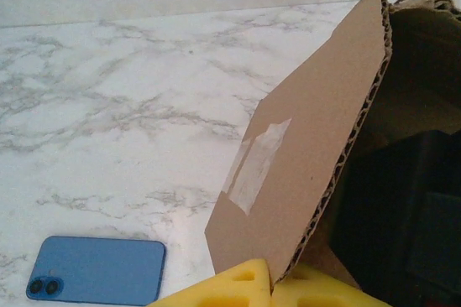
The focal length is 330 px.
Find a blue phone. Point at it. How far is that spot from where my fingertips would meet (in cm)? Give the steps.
Where the fingertips would meet: pixel (270, 277), depth: about 9.5 cm
Blue phone: pixel (77, 269), depth: about 36.7 cm
Forward = object depth - fingertip depth = 36.7 - 9.5 = 27.2 cm
Right of the fingertips: about -21.5 cm
Down from the fingertips: about 7.6 cm
Total distance = sqrt(forward^2 + right^2 + down^2) = sqrt(27.2^2 + (-21.5)^2 + 7.6^2) = 35.5 cm
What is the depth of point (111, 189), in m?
0.42
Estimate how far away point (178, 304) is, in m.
0.07
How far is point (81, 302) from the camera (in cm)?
35.3
